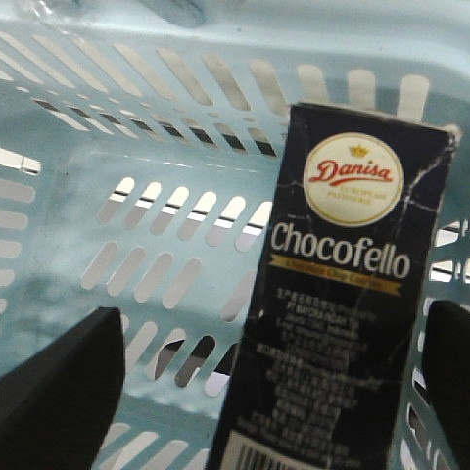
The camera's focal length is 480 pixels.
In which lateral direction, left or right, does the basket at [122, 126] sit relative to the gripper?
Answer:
Left.
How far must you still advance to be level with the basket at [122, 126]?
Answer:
16.4cm forward.
